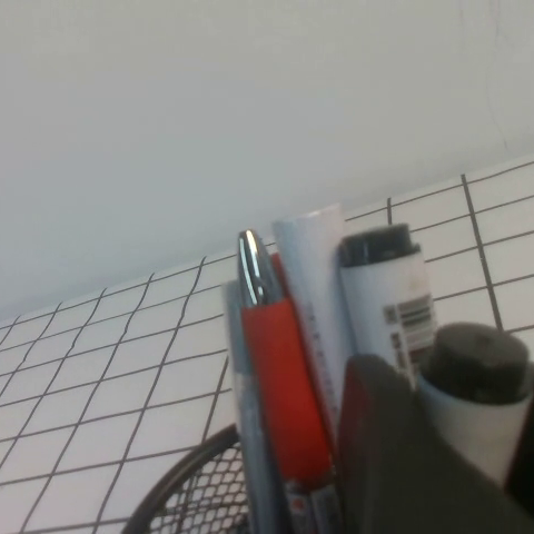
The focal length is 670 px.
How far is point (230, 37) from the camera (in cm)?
47.3
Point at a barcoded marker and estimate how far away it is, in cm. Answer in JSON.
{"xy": [388, 299], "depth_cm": 12.3}
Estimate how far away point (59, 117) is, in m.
0.54
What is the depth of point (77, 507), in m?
0.37
